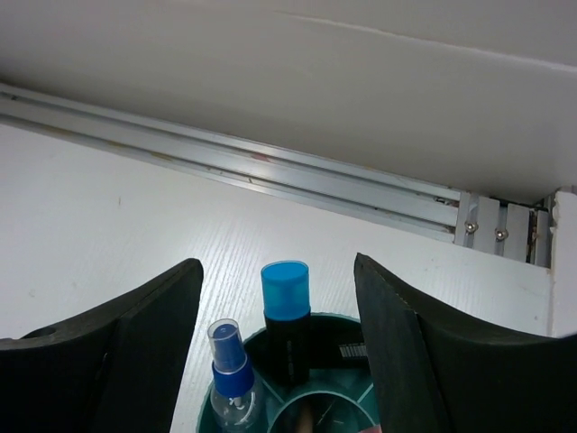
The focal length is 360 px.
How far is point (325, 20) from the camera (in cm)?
24.9
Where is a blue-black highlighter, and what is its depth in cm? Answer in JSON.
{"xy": [285, 279], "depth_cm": 18.7}
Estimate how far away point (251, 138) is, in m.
0.426
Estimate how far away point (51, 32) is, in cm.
34.4
